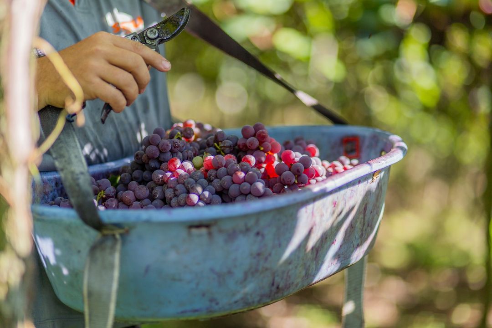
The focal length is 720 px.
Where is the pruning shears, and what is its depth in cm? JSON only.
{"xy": [156, 39], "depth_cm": 97.2}
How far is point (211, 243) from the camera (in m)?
0.84
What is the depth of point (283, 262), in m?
0.90
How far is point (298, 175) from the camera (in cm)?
97.4
